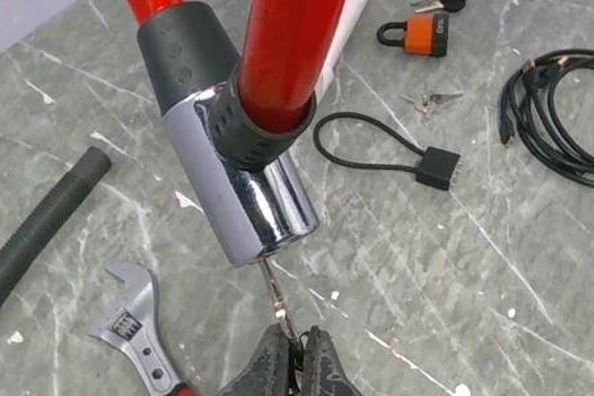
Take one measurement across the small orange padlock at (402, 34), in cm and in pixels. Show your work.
True size: about 7.6 cm
Edge pixels: (376, 34), (447, 34)
Size in pixels = 447 - 376 = 71 px
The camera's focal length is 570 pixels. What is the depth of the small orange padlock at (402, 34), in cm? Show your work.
Depth = focal length * true size / size in pixels = 570 * 7.6 / 71 = 61.0 cm
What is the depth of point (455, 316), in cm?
45.6
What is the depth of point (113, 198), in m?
0.512
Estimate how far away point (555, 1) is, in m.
0.613
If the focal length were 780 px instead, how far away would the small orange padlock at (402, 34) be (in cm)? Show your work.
Depth = focal length * true size / size in pixels = 780 * 7.6 / 71 = 83.5 cm
